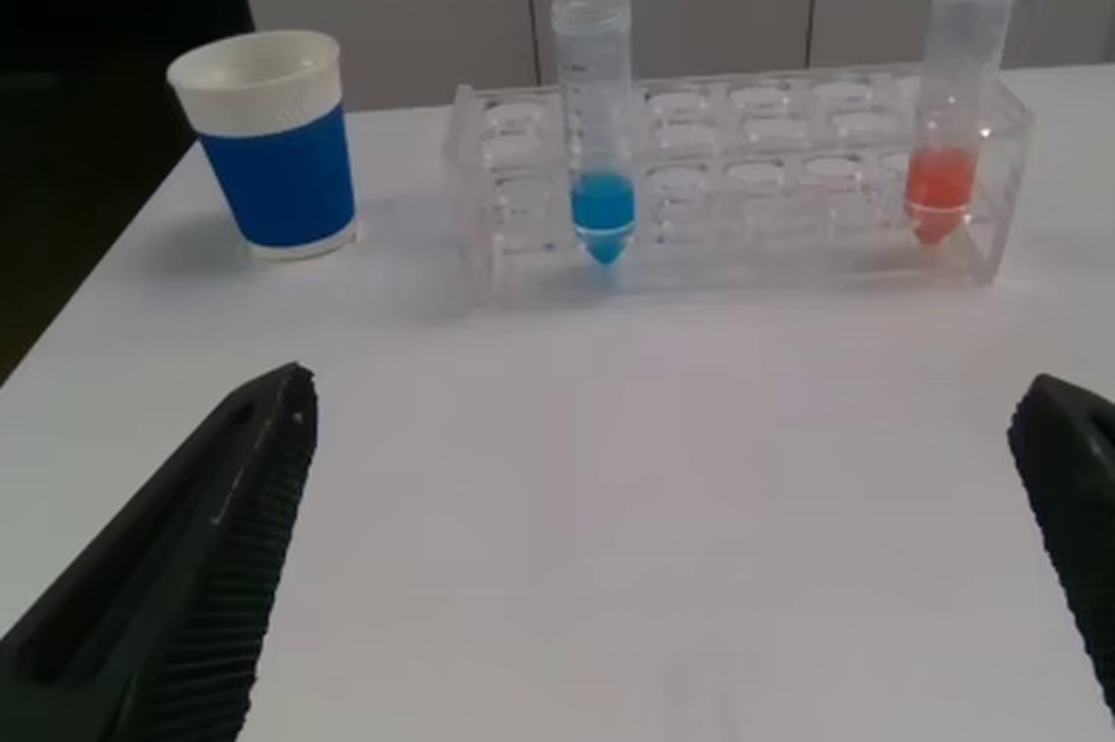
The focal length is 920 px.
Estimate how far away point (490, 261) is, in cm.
41.2
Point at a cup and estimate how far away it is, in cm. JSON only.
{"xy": [250, 123], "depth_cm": 40.7}
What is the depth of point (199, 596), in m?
0.082
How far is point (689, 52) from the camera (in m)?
1.349
